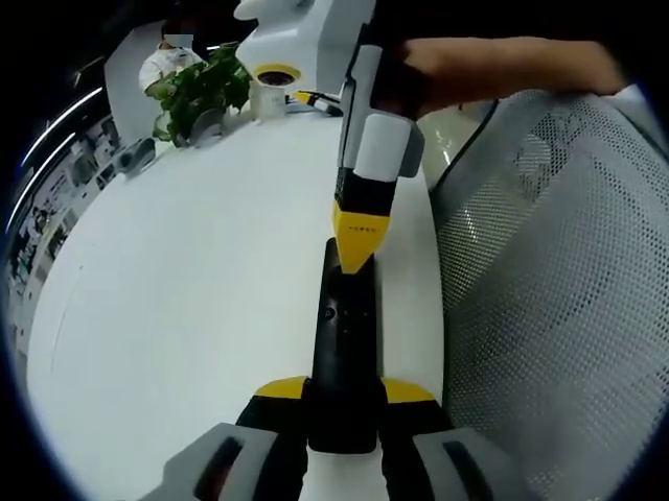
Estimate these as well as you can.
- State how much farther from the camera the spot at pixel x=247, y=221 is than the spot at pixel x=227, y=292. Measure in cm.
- 4.9 cm
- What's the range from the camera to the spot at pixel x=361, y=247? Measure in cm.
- 12.5 cm
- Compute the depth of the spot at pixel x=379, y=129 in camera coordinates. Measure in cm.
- 7.9 cm
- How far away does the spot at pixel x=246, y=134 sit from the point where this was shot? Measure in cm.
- 39.6 cm
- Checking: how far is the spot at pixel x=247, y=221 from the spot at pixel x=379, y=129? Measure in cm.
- 17.5 cm
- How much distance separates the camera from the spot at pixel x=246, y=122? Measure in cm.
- 46.8 cm
